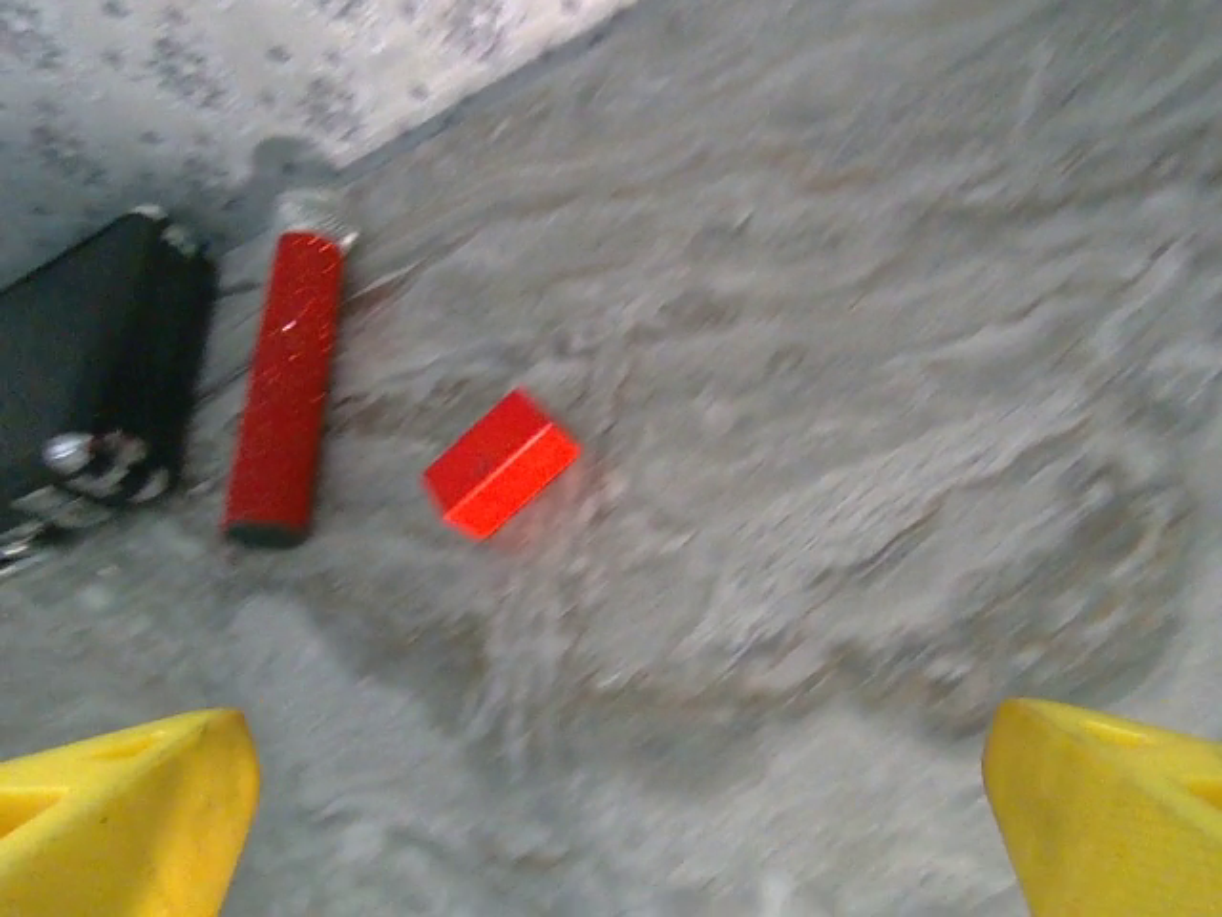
Q1. How far back from the lens is the small red block (cm)? Just the number.
A1. 31.1

Q2. How wide should I open the fingers to get around the small red block (cm)? Just the number.
A2. 4.1

Q3. In the actual world, the small red block at column 499, row 467 is how far from the black case at column 104, row 329 (cm)? Just the number.
A3. 30.2

Q4. Figure out the length of the small red block. Answer in cm. Just the number.
A4. 6.1

